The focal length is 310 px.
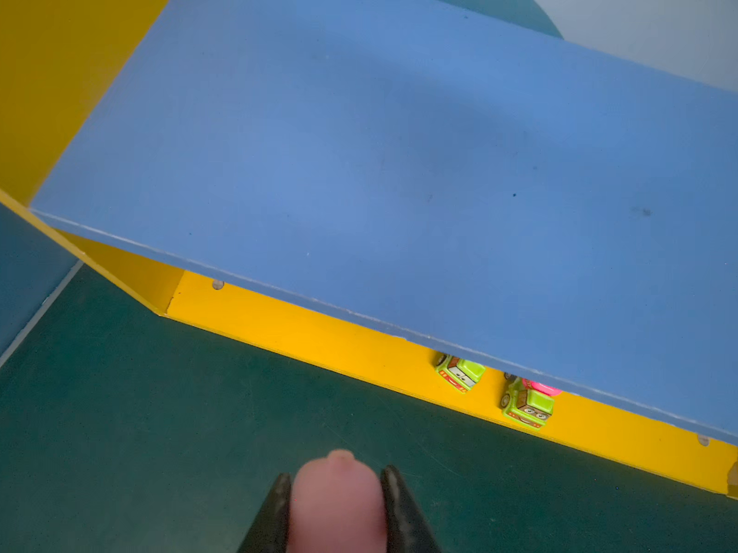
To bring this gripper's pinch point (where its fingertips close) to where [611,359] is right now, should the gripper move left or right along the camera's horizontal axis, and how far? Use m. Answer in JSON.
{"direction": "right", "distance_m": 0.113}

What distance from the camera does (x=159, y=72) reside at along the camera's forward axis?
0.15m

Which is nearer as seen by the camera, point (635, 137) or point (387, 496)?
point (387, 496)

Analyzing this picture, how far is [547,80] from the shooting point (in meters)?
0.20

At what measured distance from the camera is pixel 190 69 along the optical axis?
0.15m

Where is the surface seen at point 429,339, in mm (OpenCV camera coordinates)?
(24, 25, 130)

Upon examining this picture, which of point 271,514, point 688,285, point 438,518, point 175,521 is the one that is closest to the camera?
point 271,514

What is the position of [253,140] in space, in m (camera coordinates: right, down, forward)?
(-0.055, -0.059, 0.146)

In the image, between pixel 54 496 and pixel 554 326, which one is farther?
pixel 54 496

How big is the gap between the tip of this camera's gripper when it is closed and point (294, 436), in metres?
0.16

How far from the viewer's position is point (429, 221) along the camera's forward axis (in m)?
0.15

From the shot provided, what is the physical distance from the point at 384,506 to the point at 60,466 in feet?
0.85

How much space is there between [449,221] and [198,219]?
0.11m

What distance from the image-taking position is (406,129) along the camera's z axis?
16.7cm

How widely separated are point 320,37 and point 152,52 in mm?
87

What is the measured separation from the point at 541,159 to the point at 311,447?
0.23m

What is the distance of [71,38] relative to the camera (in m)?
0.12

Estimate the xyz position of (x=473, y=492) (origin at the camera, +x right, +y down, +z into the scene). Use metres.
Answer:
(0.080, 0.157, 0.238)

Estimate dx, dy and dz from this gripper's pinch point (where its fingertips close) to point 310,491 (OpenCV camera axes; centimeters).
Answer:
(-0.4, -0.6, -1.3)

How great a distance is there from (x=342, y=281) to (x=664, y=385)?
0.464ft

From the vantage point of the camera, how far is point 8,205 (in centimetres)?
11.2

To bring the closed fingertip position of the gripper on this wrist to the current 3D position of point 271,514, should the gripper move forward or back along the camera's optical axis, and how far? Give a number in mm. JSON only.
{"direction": "back", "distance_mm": 21}

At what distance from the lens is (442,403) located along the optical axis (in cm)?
25.0

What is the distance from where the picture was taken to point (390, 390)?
0.831ft

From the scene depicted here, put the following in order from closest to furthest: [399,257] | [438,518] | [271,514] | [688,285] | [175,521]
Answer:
[271,514], [399,257], [688,285], [175,521], [438,518]

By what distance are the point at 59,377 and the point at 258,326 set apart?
0.510 feet

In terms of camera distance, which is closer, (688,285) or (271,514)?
(271,514)
